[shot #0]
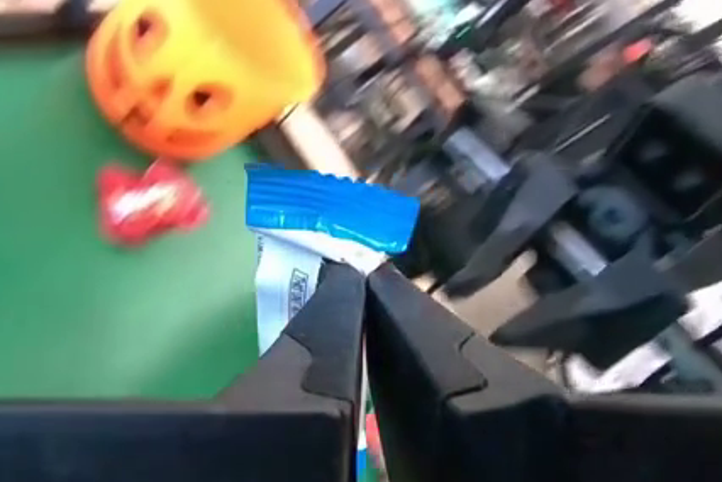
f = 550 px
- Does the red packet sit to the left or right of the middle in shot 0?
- Left
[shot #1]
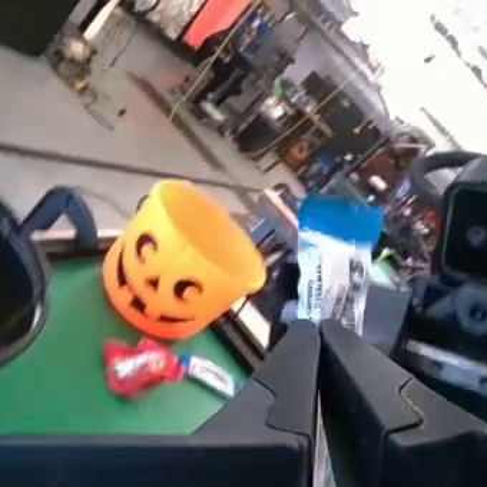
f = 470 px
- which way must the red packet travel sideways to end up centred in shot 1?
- Right
